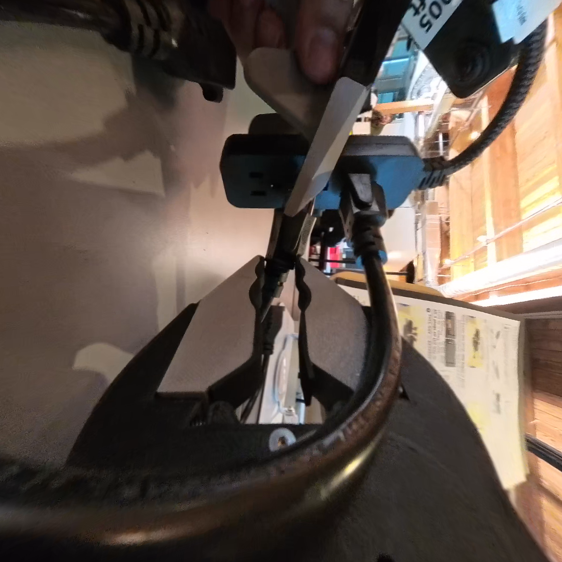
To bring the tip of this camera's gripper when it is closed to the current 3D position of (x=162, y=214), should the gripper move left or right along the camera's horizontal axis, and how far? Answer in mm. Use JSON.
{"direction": "left", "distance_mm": 65}

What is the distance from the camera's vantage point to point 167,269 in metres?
0.136

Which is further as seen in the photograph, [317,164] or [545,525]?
[545,525]

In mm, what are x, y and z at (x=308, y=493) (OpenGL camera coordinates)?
(5, -39, -43)

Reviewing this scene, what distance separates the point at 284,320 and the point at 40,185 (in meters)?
0.377

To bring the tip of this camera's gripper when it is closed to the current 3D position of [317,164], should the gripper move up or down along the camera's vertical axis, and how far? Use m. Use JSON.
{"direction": "up", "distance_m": 0.042}

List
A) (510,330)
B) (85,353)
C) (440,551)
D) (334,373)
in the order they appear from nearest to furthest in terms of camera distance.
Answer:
(440,551) → (334,373) → (85,353) → (510,330)

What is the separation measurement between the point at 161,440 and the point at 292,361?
48.4 cm

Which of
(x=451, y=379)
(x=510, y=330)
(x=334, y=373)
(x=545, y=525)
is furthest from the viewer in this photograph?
(x=545, y=525)

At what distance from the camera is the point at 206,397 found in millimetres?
62

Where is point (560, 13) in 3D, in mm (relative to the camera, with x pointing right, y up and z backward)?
(3600, 3438, -3032)

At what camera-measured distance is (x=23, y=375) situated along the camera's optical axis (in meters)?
0.076

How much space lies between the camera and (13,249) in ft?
0.236

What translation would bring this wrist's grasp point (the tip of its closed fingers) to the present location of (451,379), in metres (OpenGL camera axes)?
(0.255, -0.161, -0.199)

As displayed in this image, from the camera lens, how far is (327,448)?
49 millimetres

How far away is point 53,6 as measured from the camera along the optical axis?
0.064 metres

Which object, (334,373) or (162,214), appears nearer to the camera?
(334,373)

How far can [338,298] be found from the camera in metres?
0.099

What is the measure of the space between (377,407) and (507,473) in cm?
55.9

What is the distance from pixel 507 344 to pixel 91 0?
0.628 metres

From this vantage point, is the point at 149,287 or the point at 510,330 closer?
the point at 149,287

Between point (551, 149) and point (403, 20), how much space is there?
15.760 ft

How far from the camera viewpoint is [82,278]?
0.091m

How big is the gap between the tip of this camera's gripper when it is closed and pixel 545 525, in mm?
5143

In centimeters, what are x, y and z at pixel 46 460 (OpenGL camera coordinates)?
(-8.3, -6.4, -8.3)

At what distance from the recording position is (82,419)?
95 millimetres

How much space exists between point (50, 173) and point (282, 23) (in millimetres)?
132
